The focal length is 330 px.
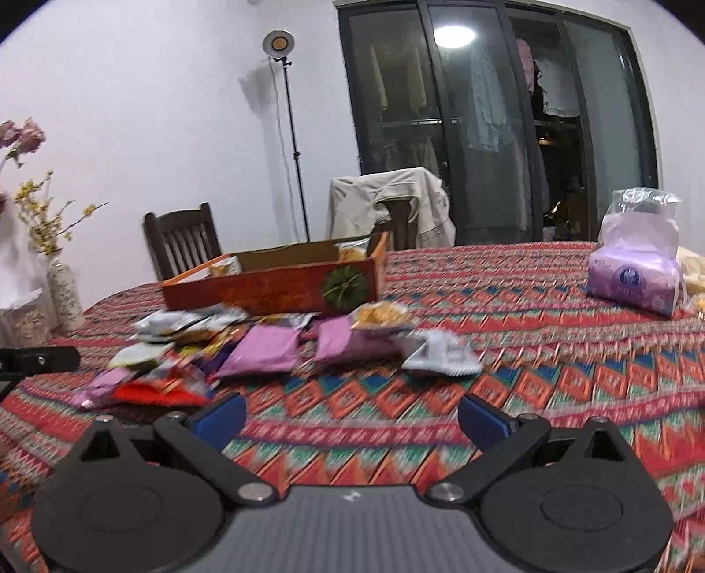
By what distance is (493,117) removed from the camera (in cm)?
199.8

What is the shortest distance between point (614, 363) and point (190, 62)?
1764 mm

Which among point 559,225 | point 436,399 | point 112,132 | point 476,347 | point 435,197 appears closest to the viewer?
point 436,399

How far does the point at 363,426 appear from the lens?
20.9cm

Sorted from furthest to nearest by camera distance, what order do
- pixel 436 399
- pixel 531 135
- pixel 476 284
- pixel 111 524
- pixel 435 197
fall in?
pixel 531 135 → pixel 435 197 → pixel 476 284 → pixel 436 399 → pixel 111 524

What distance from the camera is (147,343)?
301 mm

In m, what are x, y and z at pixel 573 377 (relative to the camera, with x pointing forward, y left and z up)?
(0.212, -0.173, -0.046)

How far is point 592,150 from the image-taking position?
1.570 meters

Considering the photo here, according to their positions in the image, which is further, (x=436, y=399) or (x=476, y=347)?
(x=476, y=347)

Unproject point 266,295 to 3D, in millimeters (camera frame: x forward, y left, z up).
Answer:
(405, 110, 28)

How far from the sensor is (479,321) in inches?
13.18

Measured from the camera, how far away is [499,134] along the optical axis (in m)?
2.048

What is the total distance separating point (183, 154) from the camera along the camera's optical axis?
1.104m

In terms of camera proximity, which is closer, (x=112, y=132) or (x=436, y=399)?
(x=436, y=399)

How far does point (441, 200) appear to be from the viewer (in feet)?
4.082

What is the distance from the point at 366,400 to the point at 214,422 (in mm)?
149

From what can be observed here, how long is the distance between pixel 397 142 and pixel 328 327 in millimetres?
2220

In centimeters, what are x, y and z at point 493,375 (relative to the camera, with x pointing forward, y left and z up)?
(23.9, -11.0, -4.5)

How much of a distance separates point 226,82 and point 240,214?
78.8 cm

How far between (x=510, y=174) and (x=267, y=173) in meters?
1.793

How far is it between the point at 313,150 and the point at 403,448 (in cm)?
199.1

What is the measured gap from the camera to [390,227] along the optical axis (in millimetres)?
1349

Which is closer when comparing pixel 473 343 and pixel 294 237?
pixel 473 343
